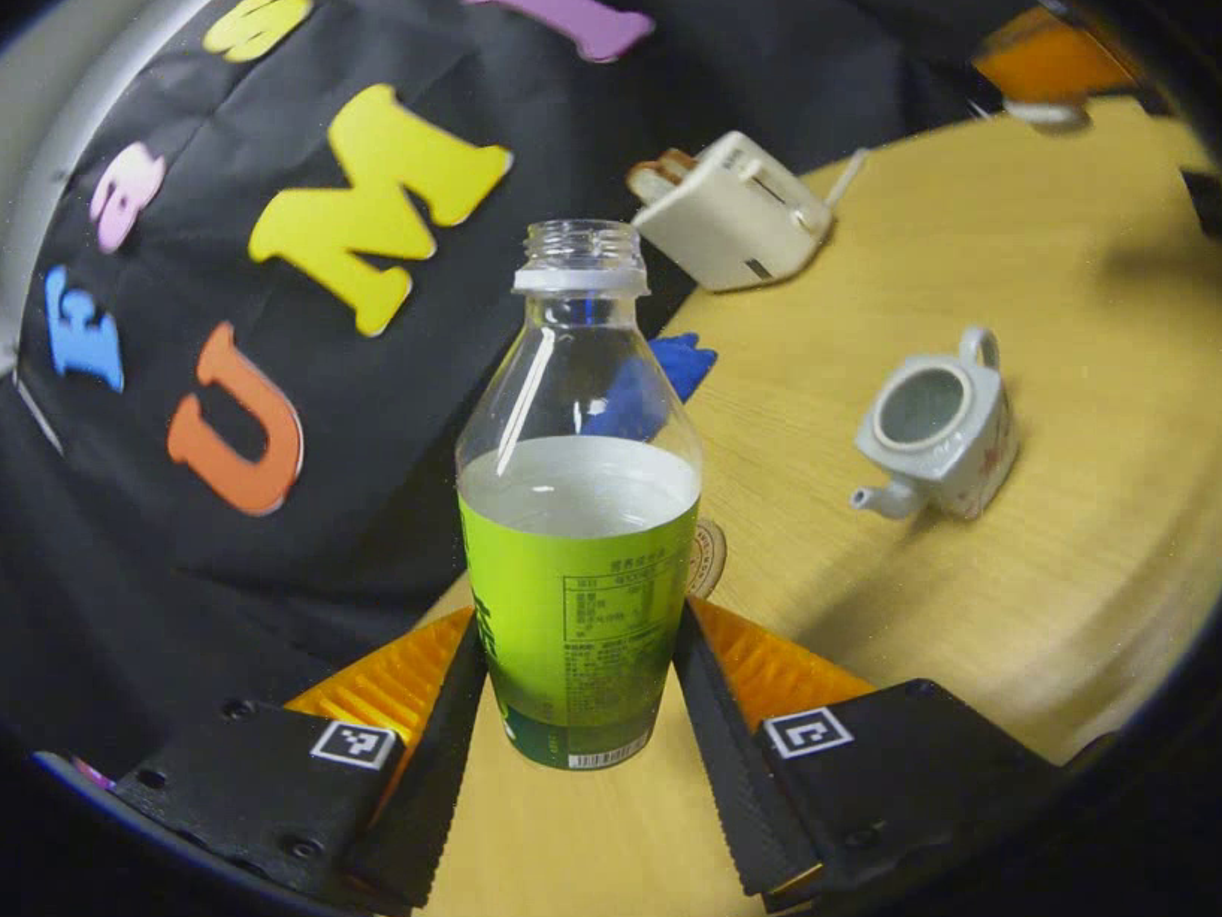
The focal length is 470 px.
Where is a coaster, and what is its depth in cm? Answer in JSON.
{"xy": [707, 545], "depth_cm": 31.0}
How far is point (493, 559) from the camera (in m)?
0.10
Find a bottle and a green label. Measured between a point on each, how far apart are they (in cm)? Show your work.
Bottle: at (580, 448), depth ~ 9.4 cm
Green label: at (580, 598), depth ~ 9.2 cm
Offset in the image plane ~ 3.6 cm
Depth offset = 9.4 - 9.2 = 0.2 cm
Straight-line distance = sqrt(offset in the image plane**2 + depth offset**2) = sqrt(3.6**2 + 0.2**2) = 3.6 cm
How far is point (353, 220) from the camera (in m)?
0.55
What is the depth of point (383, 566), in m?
0.68
